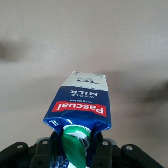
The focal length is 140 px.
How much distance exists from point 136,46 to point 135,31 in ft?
0.169

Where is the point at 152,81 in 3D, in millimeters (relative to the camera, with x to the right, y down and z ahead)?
(255, -8, 498)

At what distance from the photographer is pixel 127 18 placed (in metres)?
0.465

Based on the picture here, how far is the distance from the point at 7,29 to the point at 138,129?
2.059 feet

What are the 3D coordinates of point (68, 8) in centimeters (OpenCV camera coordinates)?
(-5.2, -26.3, 47.1)

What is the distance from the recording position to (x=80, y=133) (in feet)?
0.411

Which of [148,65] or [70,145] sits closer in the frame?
[70,145]

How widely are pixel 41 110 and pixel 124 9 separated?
481mm

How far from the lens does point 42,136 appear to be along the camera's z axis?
564 mm

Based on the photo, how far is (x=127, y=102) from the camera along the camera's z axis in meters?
0.517

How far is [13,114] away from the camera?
0.555 metres

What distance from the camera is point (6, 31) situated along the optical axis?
49.9 cm

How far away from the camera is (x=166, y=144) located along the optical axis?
538 mm

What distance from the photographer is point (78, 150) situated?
4.74 inches

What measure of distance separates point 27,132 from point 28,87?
19.1 cm

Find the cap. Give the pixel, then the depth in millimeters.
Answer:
[75, 147], 121 millimeters

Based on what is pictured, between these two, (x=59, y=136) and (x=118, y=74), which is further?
(x=118, y=74)

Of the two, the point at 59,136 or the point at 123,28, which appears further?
the point at 123,28
